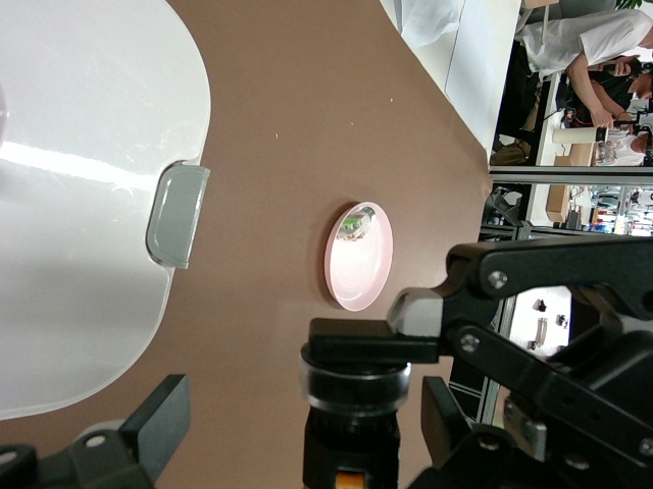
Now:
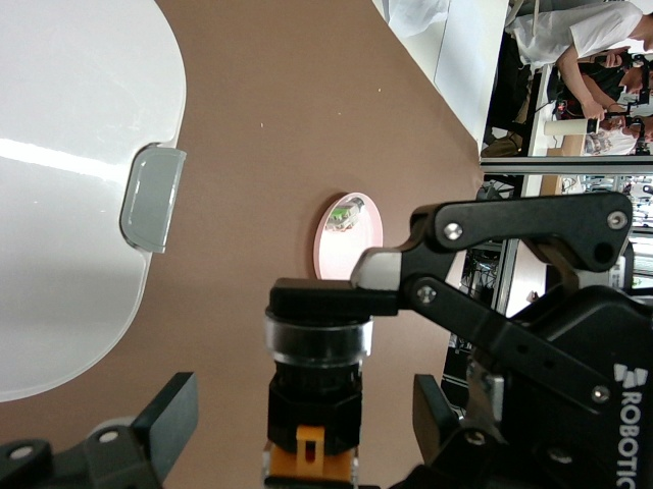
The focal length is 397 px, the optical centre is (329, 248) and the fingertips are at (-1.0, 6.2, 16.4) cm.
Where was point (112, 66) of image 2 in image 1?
[143, 87]
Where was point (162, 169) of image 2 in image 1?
[187, 187]
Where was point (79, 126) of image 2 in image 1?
[110, 146]
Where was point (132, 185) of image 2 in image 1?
[158, 204]
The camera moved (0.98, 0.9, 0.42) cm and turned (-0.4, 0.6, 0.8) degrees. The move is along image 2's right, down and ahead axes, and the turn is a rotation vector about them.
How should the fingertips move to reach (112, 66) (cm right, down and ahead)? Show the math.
Same point in image 1: (143, 87)
Lens distortion: small
Corrected for the turn = (143, 87) rotated by (0.4, -0.6, -0.8) degrees = (135, 86)
Shift in x = 135 - 112 = 23 px
Pixels from centre = 135 - 329 = -194 px
Depth = (focal length * move right - pixels from centre * move ahead) / shift = (397 * 0.98 - (-194) * 0.42) / 23 = (389.06 - (-81.48)) / 23 = 470.54 / 23 = 20.5 cm
Right of the camera ~ -11.4 cm
Down from the camera ~ -9.5 cm
Offset = (right, down, depth) - fingertips = (-11.4, -9.5, 20.5) - (-1.0, 6.2, 16.4) = (-10.4, -15.7, 4.1) cm
Between the fingers? no
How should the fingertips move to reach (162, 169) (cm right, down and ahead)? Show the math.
Same point in image 1: (187, 187)
Lens distortion: small
Corrected for the turn = (187, 187) rotated by (0.4, -0.6, -0.8) degrees = (181, 186)
Shift in x = 181 - 162 = 19 px
Pixels from centre = 181 - 329 = -148 px
Depth = (focal length * move right - pixels from centre * move ahead) / shift = (397 * 0.98 - (-148) * 0.42) / 19 = (389.06 - (-62.16)) / 19 = 451.22 / 19 = 23.7 cm
Right of the camera = (x - centre x) * depth / focal length = (162 - 329) * 23.7 / 397 = -10.0 cm
Down from the camera = (y - centre y) * depth / focal length = (169 - 248) * 23.7 / 397 = -4.7 cm
Offset = (right, down, depth) - fingertips = (-10.0, -4.7, 23.7) - (-1.0, 6.2, 16.4) = (-9.0, -10.9, 7.3) cm
Between the fingers? no
